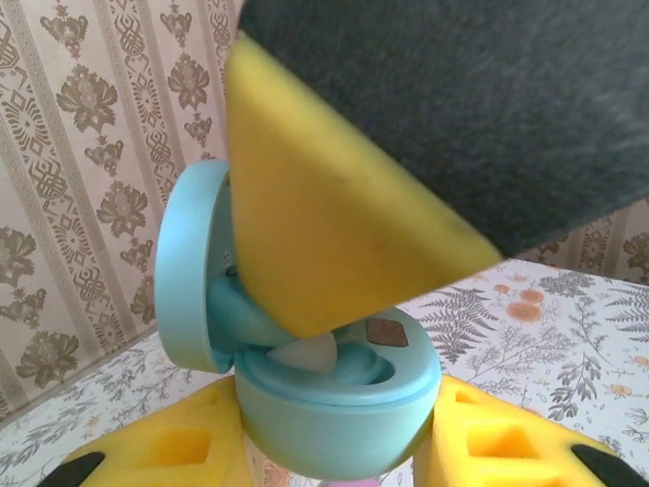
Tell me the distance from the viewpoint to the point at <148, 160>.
approx. 560 mm
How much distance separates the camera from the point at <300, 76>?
approx. 40 mm
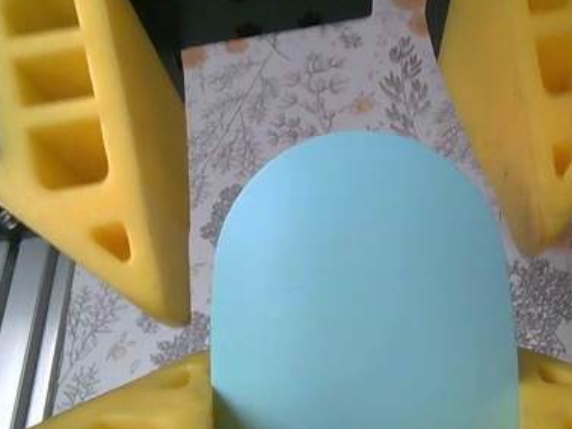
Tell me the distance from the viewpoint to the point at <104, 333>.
approx. 390 mm
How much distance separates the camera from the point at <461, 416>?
approx. 73 mm
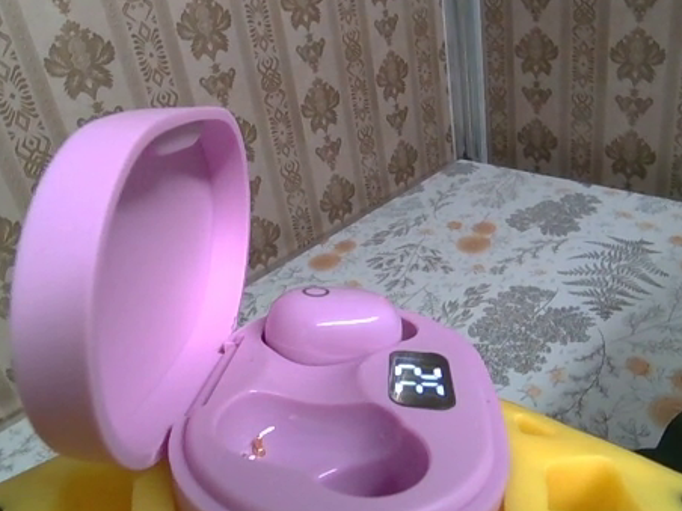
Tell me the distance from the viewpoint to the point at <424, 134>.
approx. 927 mm
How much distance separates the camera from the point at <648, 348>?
approx. 518 mm
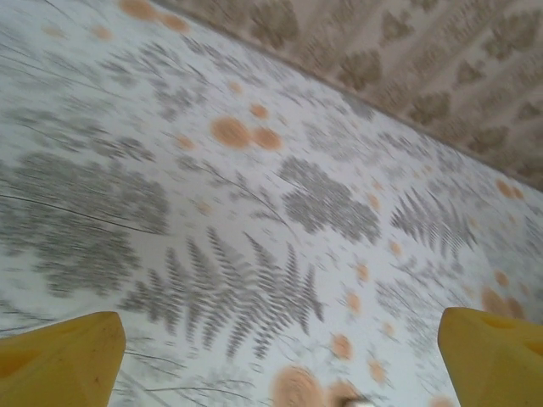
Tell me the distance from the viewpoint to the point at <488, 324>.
approx. 78 mm
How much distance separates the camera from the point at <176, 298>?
approx. 230 mm
